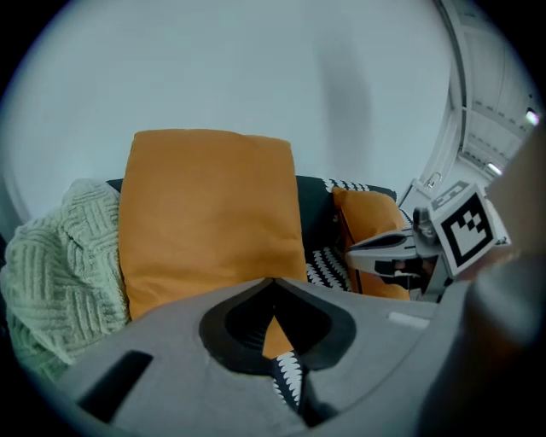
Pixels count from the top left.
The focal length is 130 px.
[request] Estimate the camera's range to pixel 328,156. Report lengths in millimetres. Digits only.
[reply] 406
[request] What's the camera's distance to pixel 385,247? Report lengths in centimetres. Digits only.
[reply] 13.5
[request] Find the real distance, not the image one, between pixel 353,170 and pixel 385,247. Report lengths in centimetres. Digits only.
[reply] 46.8
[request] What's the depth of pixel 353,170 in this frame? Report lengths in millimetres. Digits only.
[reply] 485
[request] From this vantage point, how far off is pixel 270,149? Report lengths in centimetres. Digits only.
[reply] 25.3
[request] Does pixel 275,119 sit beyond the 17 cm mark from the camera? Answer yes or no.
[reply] yes
